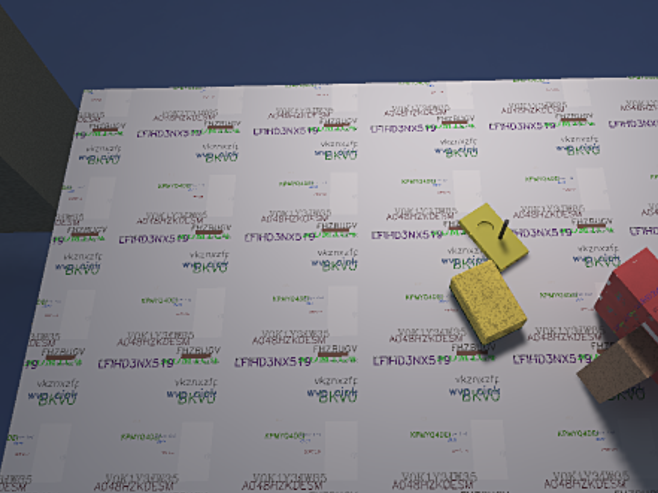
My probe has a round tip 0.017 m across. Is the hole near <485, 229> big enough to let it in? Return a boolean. True
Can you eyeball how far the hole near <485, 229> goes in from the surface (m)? 0.005
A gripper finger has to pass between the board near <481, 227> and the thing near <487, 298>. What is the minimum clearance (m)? 0.010
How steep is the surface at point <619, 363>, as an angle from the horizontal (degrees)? 90
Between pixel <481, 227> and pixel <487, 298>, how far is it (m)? 0.119
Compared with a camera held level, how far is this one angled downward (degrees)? 65
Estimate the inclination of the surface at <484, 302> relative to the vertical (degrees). 90
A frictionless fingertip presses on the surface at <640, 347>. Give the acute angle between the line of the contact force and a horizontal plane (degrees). 90
